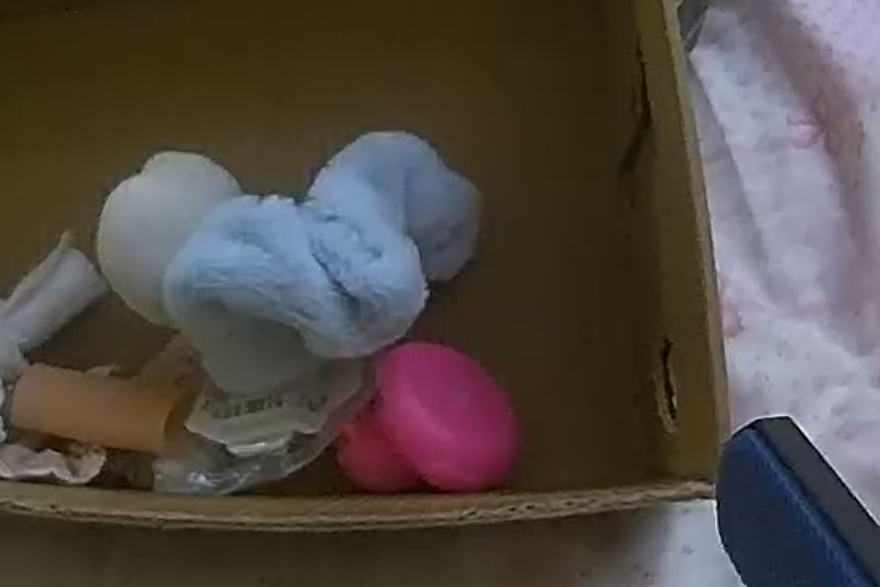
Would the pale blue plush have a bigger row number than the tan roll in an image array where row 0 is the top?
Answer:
no
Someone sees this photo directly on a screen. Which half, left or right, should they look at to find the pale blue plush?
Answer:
left
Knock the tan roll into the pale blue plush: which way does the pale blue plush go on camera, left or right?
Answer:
right
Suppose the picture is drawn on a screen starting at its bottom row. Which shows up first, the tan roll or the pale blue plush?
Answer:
the tan roll
